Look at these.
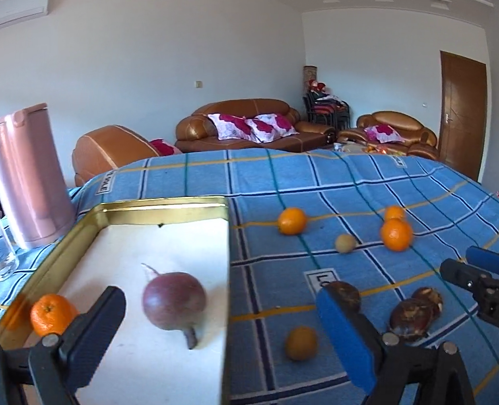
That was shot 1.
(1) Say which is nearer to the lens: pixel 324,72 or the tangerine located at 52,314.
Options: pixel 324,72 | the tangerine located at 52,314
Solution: the tangerine located at 52,314
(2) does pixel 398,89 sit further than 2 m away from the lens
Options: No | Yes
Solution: Yes
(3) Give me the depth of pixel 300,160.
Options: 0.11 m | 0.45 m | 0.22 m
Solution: 0.45 m
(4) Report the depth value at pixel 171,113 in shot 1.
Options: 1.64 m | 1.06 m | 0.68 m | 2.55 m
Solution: 2.55 m
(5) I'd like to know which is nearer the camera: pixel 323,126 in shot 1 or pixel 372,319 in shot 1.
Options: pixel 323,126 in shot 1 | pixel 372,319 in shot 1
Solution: pixel 372,319 in shot 1
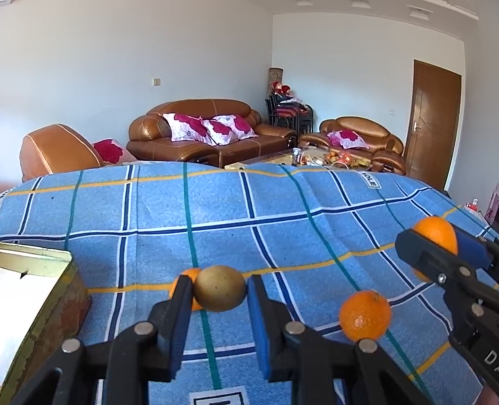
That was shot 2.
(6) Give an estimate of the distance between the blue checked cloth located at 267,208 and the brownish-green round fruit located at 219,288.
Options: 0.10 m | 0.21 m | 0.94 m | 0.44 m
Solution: 0.21 m
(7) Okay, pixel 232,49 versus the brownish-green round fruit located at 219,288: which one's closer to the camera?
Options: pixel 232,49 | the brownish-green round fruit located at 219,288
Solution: the brownish-green round fruit located at 219,288
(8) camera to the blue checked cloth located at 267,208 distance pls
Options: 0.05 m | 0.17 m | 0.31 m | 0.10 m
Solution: 0.31 m
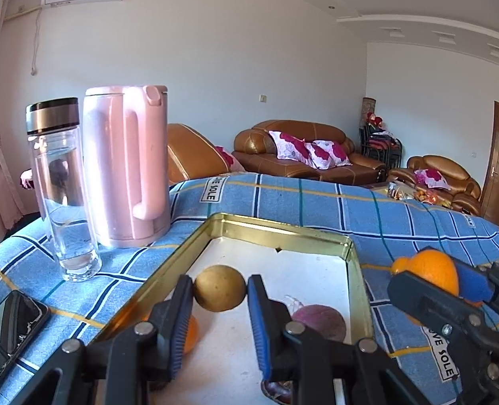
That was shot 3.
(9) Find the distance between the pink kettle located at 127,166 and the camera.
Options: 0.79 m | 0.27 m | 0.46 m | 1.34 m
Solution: 0.27 m
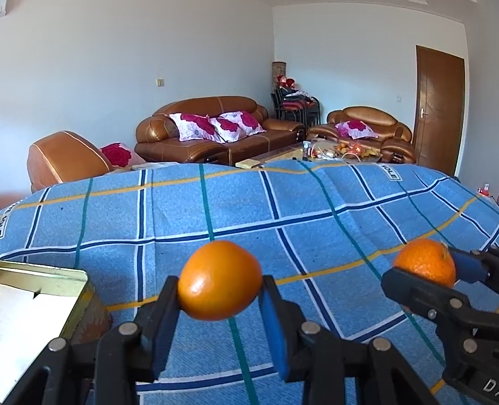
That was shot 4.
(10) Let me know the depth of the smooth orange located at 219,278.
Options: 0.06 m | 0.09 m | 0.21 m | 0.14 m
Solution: 0.09 m
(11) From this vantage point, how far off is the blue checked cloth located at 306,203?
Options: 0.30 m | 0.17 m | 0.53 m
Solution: 0.30 m
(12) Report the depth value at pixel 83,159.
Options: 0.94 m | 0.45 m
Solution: 0.94 m
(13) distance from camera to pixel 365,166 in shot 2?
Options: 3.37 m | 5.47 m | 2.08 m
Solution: 2.08 m
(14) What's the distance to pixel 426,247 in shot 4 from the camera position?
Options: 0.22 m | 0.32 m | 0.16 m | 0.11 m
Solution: 0.11 m
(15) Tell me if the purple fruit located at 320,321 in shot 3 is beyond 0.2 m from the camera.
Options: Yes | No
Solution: No
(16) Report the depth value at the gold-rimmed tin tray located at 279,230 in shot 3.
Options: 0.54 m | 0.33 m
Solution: 0.33 m
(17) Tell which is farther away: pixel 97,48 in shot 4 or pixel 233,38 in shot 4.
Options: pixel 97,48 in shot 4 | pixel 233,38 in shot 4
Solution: pixel 233,38 in shot 4
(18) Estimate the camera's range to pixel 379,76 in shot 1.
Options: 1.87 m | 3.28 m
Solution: 3.28 m
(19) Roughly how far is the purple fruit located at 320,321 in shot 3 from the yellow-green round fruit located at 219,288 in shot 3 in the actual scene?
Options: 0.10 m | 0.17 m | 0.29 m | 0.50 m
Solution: 0.10 m
